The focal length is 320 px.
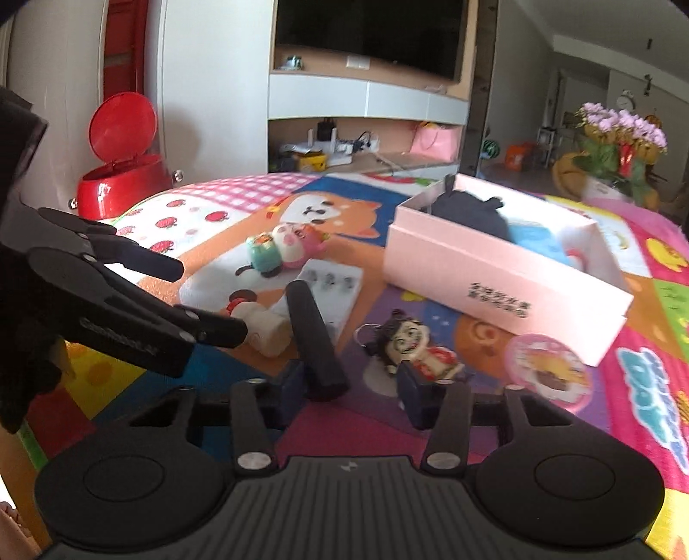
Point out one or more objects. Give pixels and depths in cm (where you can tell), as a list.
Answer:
- black cylinder (312,332): 17.4 cm
- doll keychain (414,345): 17.2 cm
- red lidded bin (125,172)
- pink-lidded cup (547,371): 13.8 cm

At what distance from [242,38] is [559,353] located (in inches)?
50.27

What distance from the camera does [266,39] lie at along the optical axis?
2.956 feet

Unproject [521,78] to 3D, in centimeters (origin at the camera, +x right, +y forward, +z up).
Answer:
(223.8, 305.4, 276.6)

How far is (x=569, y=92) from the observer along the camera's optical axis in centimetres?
372.7

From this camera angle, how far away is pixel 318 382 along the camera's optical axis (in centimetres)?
14.8

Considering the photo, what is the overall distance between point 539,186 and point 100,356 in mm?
3801

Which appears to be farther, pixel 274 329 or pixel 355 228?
pixel 355 228

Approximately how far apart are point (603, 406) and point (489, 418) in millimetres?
167

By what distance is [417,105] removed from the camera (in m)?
1.67

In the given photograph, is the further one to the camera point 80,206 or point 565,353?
point 80,206

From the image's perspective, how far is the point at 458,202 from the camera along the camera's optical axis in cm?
27.6

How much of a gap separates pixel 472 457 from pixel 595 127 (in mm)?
1306

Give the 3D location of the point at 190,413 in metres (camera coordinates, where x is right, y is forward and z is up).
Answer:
(-0.041, 0.071, -0.031)

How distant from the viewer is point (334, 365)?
0.15 metres

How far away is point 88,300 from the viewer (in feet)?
0.28

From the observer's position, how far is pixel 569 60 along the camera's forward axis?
11.057 feet

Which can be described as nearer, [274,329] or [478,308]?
[274,329]
